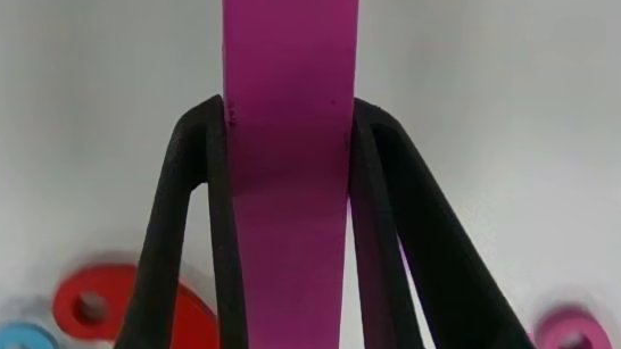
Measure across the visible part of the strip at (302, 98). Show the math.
True size ≈ 2.1 cm
Opposite edges: (224, 98), (353, 98)
Size in pixels = 353 − 224 = 129 px
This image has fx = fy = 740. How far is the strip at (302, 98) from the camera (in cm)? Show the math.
Depth = focal length × true size / size in pixels = 740 × 2.1 / 129 = 12.0 cm
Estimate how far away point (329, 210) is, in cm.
13.0
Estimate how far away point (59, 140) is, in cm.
19.8
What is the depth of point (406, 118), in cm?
19.2
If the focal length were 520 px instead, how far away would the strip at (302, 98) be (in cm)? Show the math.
Depth = focal length × true size / size in pixels = 520 × 2.1 / 129 = 8.5 cm
